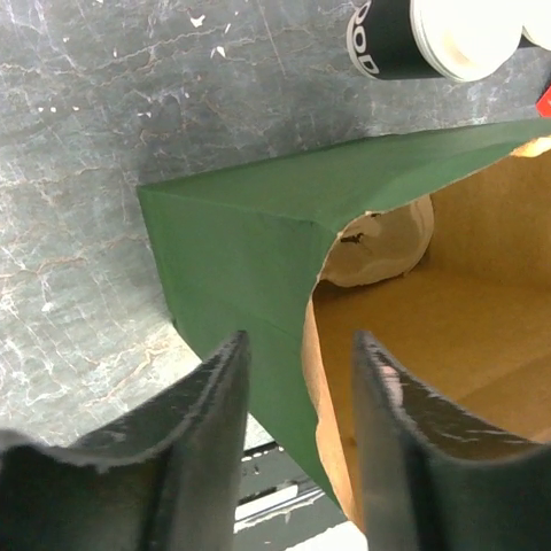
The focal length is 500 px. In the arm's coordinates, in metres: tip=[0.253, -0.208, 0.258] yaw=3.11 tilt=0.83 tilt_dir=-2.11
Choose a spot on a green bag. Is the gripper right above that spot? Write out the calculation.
Green bag: at (237, 230)
Where the gripper would land: (288, 333)
Gap right in the picture ≈ 0.002 m
Gap up in the picture ≈ 0.028 m
Picture right, in the arm's axes = (cos(yaw), sin(yaw)) = (cos(3.11), sin(3.11)) = (-1.000, 0.032)
Picture up, in the arm's axes = (-sin(yaw), cos(yaw)) = (-0.032, -1.000)
Move = gap right × picture right + gap up × picture up = 0.002 × (-1.000, 0.032) + 0.028 × (-0.032, -1.000) = (-0.003, -0.028) m
New position = tip + move = (0.253, -0.208) + (-0.003, -0.028) = (0.250, -0.236) m
Length of the move = √((-0.003)² + (-0.028)²) = 0.028 m
Lined up (within 0.02 m)? 0.028 ≥ 0.02, so no
